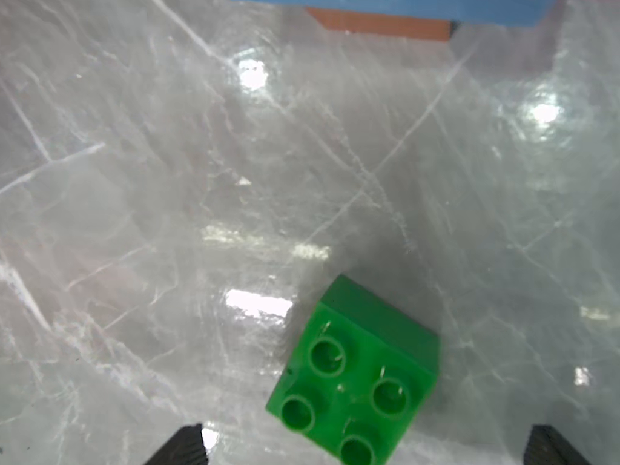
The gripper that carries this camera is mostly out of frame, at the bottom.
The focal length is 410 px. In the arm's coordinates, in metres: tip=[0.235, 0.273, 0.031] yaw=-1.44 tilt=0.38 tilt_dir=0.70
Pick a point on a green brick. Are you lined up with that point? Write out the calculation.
Green brick: pixel (361, 374)
Going straight down, the gripper lands at: (369, 448)
Gap right in the image ≈ -0.002 m
Gap up in the image ≈ 0.016 m
Image right, in the arm's axes = (cos(yaw), sin(yaw)) = (cos(-1.44), sin(-1.44)) = (0.130, -0.991)
Image up, in the arm's axes = (-sin(yaw), cos(yaw)) = (0.991, 0.130)
Move = gap right × image right + gap up × image up = -0.002 × (0.130, -0.991) + 0.016 × (0.991, 0.130) = (0.016, 0.004) m
Goal = tip + move = (0.235, 0.273) + (0.016, 0.004) = (0.251, 0.277) m
Distance to move = √(0.016² + 0.004²) = 0.016 m
Lined up (within 0.02 m)? 0.016 < 0.02, so yes
